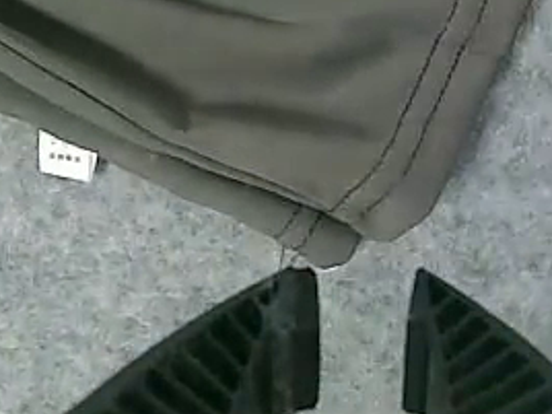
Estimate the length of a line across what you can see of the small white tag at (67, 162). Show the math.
Real size: about 1.6 cm
Edges: (38, 150), (93, 173)
Size in pixels = sqrt((93 - 38)^2 + (173 - 150)^2) = 60 px
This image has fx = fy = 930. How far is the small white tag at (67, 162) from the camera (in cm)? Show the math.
Depth = focal length * real size / size in pixels = 930 * 1.6 / 60 = 24.8 cm
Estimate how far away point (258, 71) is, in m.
0.249
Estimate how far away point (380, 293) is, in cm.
26.5
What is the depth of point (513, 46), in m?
0.252
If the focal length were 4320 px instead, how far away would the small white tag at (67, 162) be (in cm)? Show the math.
Depth = focal length * real size / size in pixels = 4320 * 1.6 / 60 = 115.2 cm
